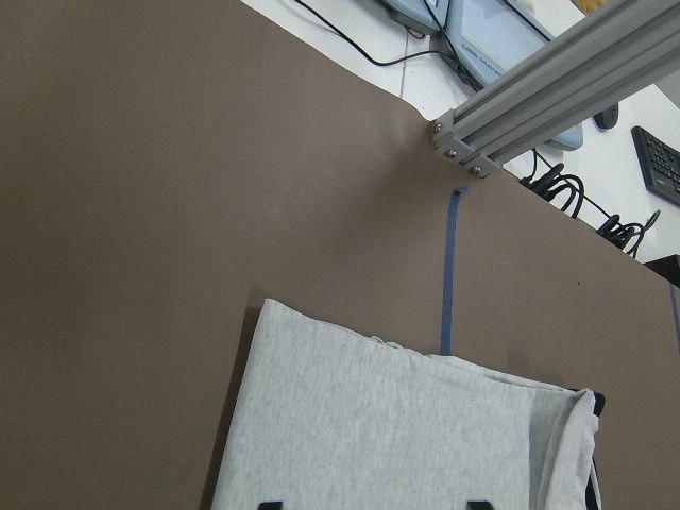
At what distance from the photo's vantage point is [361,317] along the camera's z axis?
342 millimetres

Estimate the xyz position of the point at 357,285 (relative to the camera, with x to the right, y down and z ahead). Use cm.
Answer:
(1.2, 1.9, 34.7)

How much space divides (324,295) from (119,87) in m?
0.177

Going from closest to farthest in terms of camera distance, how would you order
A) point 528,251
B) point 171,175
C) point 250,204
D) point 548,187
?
point 171,175 < point 250,204 < point 528,251 < point 548,187

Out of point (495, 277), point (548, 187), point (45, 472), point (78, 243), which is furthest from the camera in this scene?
point (548, 187)

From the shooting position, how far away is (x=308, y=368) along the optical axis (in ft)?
0.989

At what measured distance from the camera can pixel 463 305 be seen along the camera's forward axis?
0.404 metres

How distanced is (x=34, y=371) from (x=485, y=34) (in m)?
0.728

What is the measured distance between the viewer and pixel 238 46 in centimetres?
35.0

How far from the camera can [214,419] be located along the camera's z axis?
0.866ft

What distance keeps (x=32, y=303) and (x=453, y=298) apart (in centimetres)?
29.0

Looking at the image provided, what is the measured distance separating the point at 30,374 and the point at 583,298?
49.0 cm

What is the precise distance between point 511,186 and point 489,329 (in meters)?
0.164

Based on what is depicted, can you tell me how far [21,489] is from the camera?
208mm

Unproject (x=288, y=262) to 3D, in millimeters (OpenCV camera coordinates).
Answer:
(-34, 3, 320)

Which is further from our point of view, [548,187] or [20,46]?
[548,187]

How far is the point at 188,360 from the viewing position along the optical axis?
26.5cm

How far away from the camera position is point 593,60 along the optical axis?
33.4 cm

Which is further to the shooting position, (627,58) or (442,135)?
(442,135)

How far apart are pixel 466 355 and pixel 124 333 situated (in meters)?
0.254

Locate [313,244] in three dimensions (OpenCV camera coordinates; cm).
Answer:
(-1.8, -0.9, 33.6)

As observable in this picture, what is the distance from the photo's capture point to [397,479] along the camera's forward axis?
12.46 inches
